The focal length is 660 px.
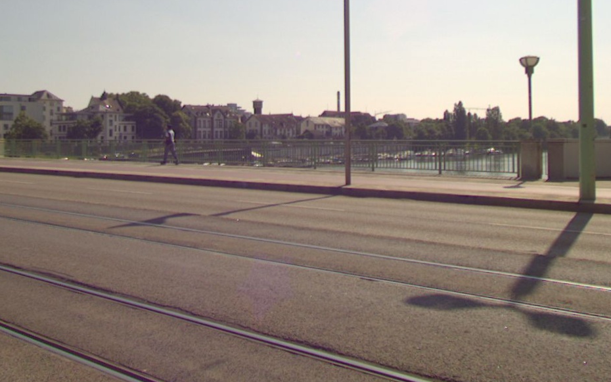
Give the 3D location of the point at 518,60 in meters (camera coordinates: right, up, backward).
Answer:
(6.12, 3.67, -19.12)

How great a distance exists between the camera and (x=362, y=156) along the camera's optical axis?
22.9m

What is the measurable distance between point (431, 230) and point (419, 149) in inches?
453

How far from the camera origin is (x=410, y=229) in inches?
408

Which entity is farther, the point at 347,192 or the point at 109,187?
the point at 109,187

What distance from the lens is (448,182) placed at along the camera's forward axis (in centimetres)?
1859

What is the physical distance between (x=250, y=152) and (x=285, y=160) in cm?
181

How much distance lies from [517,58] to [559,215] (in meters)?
7.53

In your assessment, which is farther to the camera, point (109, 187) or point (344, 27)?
point (109, 187)

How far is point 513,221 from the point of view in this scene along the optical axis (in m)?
11.7

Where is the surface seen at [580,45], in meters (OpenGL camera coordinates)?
(5.73, 2.97, -13.91)

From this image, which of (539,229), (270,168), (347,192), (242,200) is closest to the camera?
(539,229)

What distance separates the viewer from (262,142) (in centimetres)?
2560

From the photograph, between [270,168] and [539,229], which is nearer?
[539,229]

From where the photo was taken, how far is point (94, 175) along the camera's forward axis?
941 inches

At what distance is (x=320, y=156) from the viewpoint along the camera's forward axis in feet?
78.6

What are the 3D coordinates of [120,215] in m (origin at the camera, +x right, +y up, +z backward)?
(-3.12, -0.41, -10.96)

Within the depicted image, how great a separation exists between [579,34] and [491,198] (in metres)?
3.84

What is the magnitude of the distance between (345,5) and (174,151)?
516 inches

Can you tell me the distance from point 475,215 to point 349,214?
7.52 ft

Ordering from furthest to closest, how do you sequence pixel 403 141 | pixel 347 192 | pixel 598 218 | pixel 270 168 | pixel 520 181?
pixel 270 168, pixel 403 141, pixel 520 181, pixel 347 192, pixel 598 218

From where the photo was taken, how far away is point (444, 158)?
2104 centimetres

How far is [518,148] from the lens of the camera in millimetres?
19609
